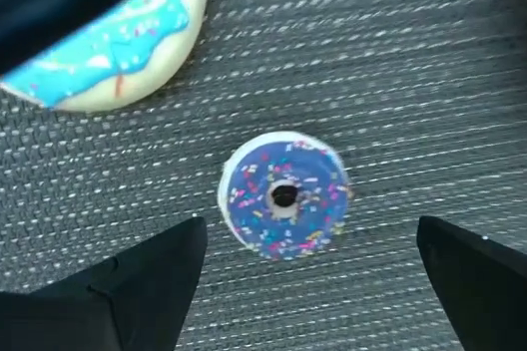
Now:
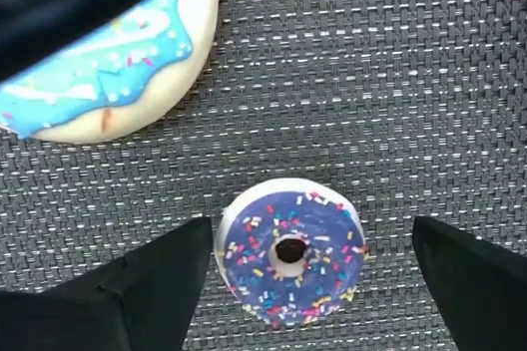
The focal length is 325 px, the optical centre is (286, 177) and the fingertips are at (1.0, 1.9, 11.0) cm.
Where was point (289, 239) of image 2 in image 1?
[283, 187]
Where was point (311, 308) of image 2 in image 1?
[306, 242]
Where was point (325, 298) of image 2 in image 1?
[317, 232]
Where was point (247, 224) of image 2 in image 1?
[245, 172]
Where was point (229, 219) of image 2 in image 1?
[229, 170]
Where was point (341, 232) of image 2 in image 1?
[327, 173]
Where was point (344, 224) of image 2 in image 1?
[329, 166]
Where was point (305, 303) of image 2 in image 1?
[300, 238]
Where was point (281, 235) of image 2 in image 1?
[276, 181]
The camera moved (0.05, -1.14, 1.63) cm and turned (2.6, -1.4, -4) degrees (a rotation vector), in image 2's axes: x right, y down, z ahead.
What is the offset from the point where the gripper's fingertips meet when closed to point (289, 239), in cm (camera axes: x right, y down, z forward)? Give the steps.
Match in image 1: (283, 187)
Lens distortion: small
With the camera's turn undone = (283, 187) rotated by (-2.6, 1.4, 4) degrees = (290, 202)
Disparity in y = 202 - 239 = -37 px
Pixels from centre = 202 - 177 = 25 px
Depth = (focal length * move down - pixels from centre * move ahead) / disparity = (325 * (-1.14) - 25 * 1.63) / (-37) = (-370.5 - 40.75) / (-37) = -411.25 / (-37) = 11.1 cm
Right of the camera = (x - centre x) * depth / focal length = (289 - 286) * 11.1 / 325 = 0.1 cm
Down from the camera = (y - centre y) * depth / focal length = (239 - 177) * 11.1 / 325 = 2.1 cm
From the fingertips = (right, down, depth) - fingertips = (0.1, 2.1, 11.1) - (1.0, 1.9, 11.0) = (-0.9, 0.2, 0.1) cm
If I closed now, would that point be between the fingertips? yes
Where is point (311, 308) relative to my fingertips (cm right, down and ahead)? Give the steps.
Match in image 1: (306, 242)
Lens distortion: small
With the camera's turn undone = (306, 242) rotated by (-2.6, 1.4, 4) degrees = (309, 259)
Disparity in y = 259 - 308 = -49 px
Pixels from centre = 259 - 177 = 82 px
Depth = (focal length * move down - pixels from centre * move ahead) / disparity = (325 * (-1.14) - 82 * 1.63) / (-49) = (-370.5 - 133.66) / (-49) = -504.16 / (-49) = 10.3 cm
Right of the camera = (x - centre x) * depth / focal length = (311 - 286) * 10.3 / 325 = 0.8 cm
Down from the camera = (y - centre y) * depth / focal length = (308 - 177) * 10.3 / 325 = 4.2 cm
From the fingertips = (right, down, depth) - fingertips = (0.8, 4.2, 10.3) - (1.0, 1.9, 11.0) = (-0.2, 2.3, -0.7) cm
If I closed now, would that point be between the fingertips? no
